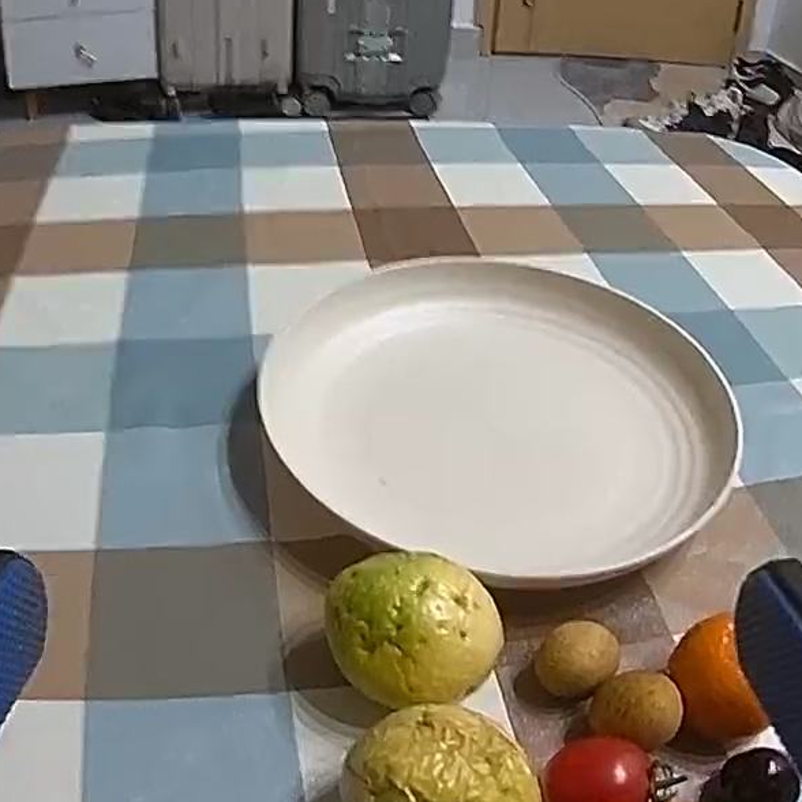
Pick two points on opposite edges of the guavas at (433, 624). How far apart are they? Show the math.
Actual size ≈ 4.9 cm
Edge pixels: (326, 639), (500, 616)
Apparent size = √((500 − 326)² + (639 − 616)²) = 176 px
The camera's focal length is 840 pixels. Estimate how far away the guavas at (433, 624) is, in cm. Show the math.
Distance = focal length × actual size / apparent size = 840 × 4.9 / 176 = 23.4 cm
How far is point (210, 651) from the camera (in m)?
0.246
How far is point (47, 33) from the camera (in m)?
1.613
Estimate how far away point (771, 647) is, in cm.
9.5
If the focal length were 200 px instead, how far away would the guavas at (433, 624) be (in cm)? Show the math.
Distance = focal length × actual size / apparent size = 200 × 4.9 / 176 = 5.6 cm
